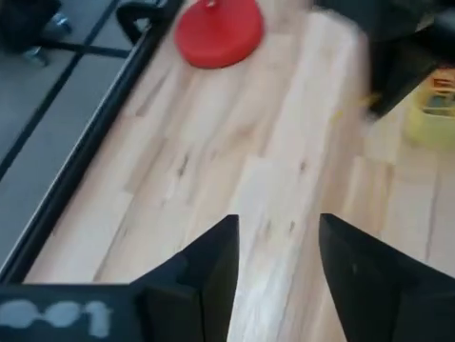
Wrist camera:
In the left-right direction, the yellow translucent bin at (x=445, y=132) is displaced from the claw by 19.2 centimetres right.
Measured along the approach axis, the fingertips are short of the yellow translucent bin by 22.3 centimetres.
